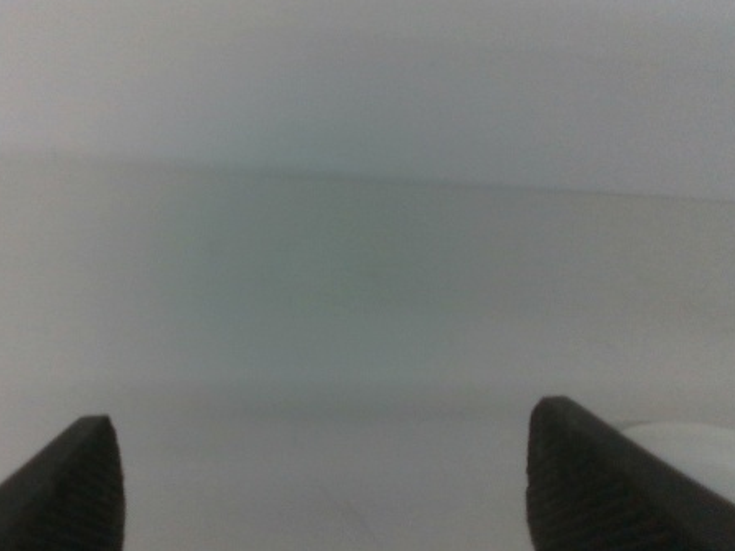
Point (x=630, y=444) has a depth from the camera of 102mm.
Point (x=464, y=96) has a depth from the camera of 622mm.
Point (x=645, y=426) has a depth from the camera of 450mm.
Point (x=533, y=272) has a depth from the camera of 571mm.
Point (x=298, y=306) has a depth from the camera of 472mm.
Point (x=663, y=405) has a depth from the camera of 473mm.
